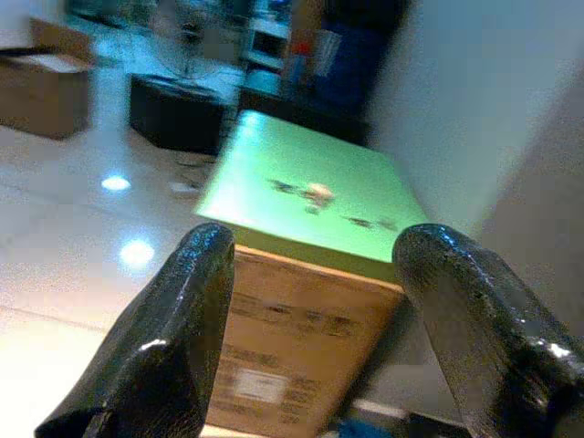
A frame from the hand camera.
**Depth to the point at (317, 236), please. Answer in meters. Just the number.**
0.579

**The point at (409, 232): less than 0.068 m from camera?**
No

